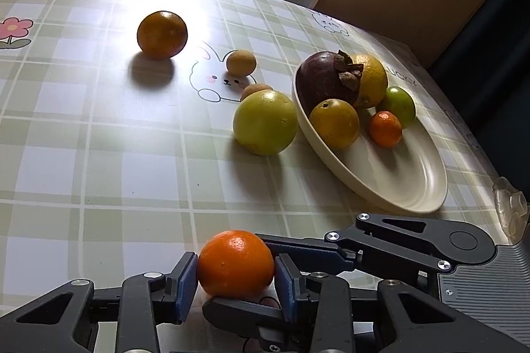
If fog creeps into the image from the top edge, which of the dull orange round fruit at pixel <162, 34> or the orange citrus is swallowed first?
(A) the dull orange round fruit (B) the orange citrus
(A)
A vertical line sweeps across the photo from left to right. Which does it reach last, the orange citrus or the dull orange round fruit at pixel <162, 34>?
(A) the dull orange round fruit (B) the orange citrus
(B)
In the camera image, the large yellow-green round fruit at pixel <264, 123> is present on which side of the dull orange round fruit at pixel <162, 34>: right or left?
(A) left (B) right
(B)
